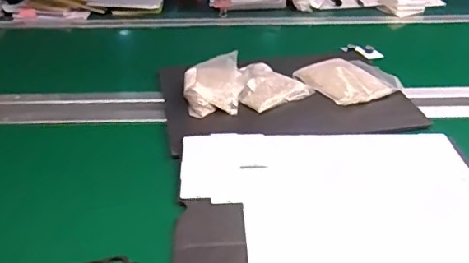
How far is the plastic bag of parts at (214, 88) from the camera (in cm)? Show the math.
Edges: (234, 50), (234, 115)
Actual span: about 13.3 cm
Span in pixels = 115 - 50 = 65 px
Focal length: about 500 px
Depth = focal length * actual span / span in pixels = 500 * 13.3 / 65 = 102.3 cm
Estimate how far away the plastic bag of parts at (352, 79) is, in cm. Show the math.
Edges: (292, 73), (399, 89)
Actual span: about 23.0 cm
Span in pixels = sqrt((399 - 292)^2 + (89 - 73)^2) = 108 px
Depth = focal length * actual span / span in pixels = 500 * 23.0 / 108 = 106.5 cm
